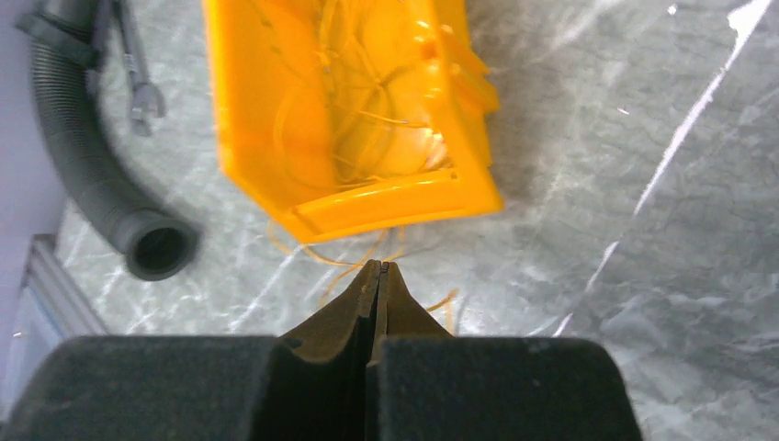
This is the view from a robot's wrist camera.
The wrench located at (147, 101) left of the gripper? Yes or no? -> Yes
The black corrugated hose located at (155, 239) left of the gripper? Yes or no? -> Yes
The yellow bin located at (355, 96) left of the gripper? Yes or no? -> Yes
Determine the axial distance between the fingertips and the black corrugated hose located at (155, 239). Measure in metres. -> 0.109 m more.
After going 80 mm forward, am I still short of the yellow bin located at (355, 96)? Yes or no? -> Yes
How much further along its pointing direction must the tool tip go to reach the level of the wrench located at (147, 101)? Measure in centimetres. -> Roughly 23.0 cm.
